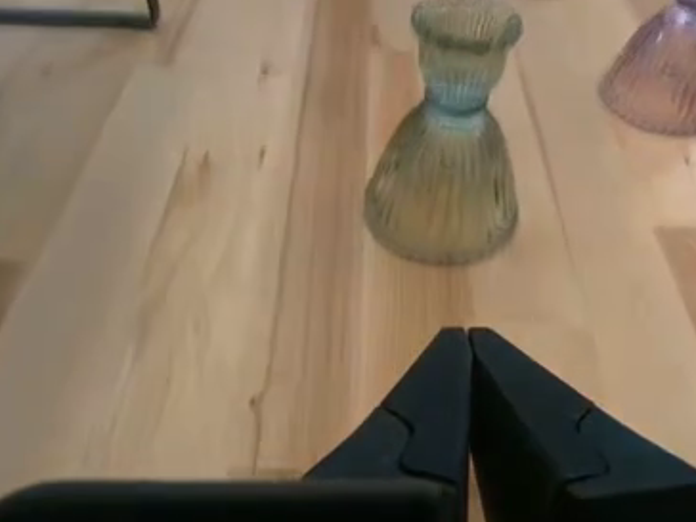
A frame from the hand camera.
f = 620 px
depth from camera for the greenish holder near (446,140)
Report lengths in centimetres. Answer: The camera is 24.7 cm from the greenish holder near (446,140).
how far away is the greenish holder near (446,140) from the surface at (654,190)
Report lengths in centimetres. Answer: 12.8 cm
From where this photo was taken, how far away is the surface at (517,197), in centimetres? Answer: It's about 29.7 cm away.
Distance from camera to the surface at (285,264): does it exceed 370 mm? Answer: no
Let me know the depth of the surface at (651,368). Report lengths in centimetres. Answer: It's roughly 23.0 cm from the lens.
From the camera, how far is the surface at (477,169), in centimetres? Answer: Looks like 25.2 cm.
